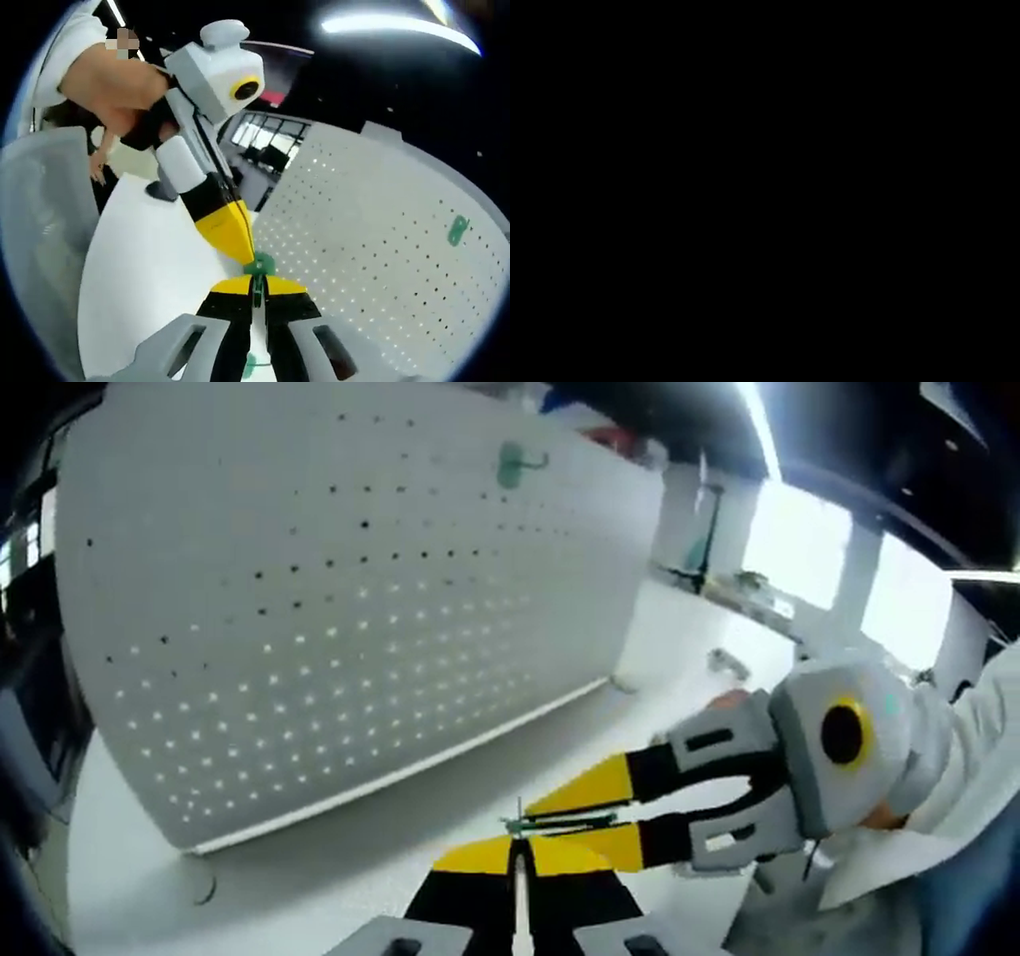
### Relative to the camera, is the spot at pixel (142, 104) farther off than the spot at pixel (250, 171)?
nope

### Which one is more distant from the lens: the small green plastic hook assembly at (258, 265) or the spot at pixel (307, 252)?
the spot at pixel (307, 252)

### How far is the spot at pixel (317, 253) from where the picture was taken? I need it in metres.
0.279 m

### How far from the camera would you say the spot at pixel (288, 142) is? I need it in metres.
4.707 m

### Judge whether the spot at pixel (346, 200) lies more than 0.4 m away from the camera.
nope

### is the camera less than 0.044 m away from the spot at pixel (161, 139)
nope

